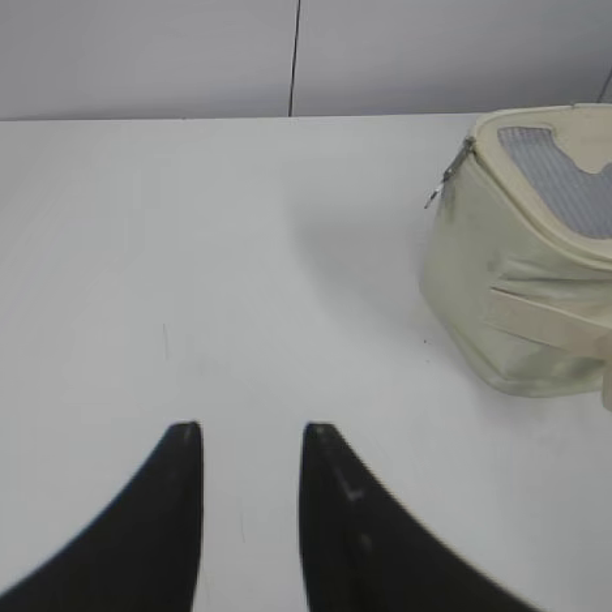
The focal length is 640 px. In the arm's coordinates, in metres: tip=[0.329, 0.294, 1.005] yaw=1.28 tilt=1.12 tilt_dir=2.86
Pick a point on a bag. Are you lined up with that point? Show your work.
Bag: pixel (539, 270)
Spot straight below the gripper: below the picture
Offset right in the picture: about 0.168 m
Offset up in the picture: about 0.208 m
Picture right, in the arm's axes = (cos(yaw), sin(yaw)) = (cos(1.28), sin(1.28)) = (0.287, 0.958)
Picture up, in the arm's axes = (-sin(yaw), cos(yaw)) = (-0.958, 0.287)
Move = offset right * picture right + offset up * picture up = 0.168 * (0.287, 0.958) + 0.208 * (-0.958, 0.287) = (-0.151, 0.221) m
New position = tip + move = (0.329, 0.294) + (-0.151, 0.221) = (0.178, 0.515) m
Distance to move = sqrt((-0.151)^2 + 0.221^2) = 0.268 m
Lined up (within 0.02 m)? 0.268 >= 0.02, so no
